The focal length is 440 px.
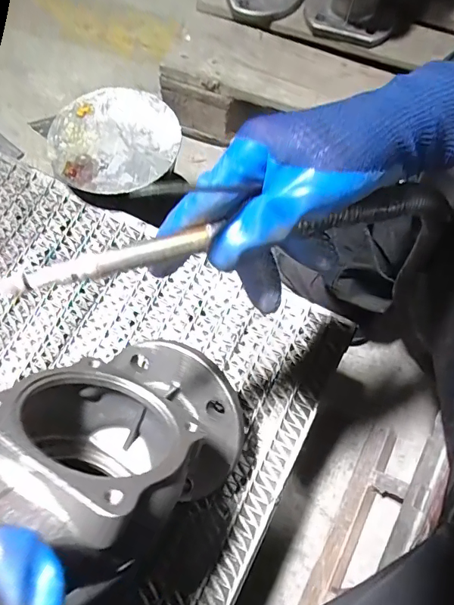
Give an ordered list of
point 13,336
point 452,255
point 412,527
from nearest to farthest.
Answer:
1. point 452,255
2. point 412,527
3. point 13,336

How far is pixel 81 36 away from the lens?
0.91 m

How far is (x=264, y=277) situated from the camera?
0.27m

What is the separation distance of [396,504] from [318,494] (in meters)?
0.11

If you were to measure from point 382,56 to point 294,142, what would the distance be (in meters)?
0.66

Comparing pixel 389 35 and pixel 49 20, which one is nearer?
pixel 389 35

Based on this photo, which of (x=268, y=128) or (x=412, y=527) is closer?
(x=268, y=128)

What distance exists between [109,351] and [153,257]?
29.2 cm

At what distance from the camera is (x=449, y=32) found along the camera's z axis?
0.76 meters

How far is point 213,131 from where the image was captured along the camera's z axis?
801 millimetres

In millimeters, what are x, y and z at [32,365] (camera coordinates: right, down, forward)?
(-222, 72, 502)

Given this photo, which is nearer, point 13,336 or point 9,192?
point 13,336

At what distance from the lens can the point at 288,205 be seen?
0.22 metres

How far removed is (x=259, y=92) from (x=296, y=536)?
2.221 feet

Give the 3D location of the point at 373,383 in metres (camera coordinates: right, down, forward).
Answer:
(0.235, 0.129, 0.703)

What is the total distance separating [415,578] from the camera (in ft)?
0.98

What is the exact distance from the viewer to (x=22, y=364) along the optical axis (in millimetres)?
502

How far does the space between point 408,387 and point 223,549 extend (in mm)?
410

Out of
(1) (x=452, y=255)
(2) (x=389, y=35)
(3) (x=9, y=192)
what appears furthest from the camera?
(2) (x=389, y=35)

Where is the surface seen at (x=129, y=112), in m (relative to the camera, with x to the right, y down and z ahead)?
(-0.126, -0.246, 0.566)

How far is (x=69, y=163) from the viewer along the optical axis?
0.54 meters

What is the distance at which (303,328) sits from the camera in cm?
51.6

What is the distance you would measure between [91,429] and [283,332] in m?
0.24
